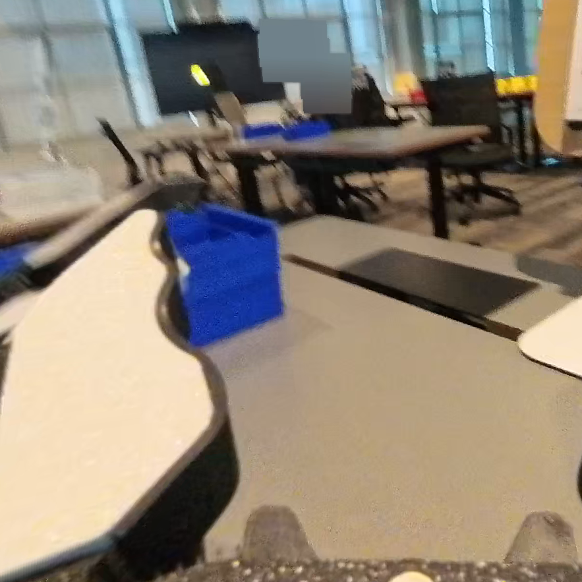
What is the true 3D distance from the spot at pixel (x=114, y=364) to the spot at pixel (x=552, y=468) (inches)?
Looks like 11.4 inches.
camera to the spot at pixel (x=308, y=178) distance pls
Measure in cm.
About 373.9 centimeters.
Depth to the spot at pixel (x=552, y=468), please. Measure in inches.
Around 11.7 inches.
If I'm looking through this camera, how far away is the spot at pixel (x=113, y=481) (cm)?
The camera is 7.2 centimeters from the spot at pixel (x=113, y=481).
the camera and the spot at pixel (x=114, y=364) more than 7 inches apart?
no
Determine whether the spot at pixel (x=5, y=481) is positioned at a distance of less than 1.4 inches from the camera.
no
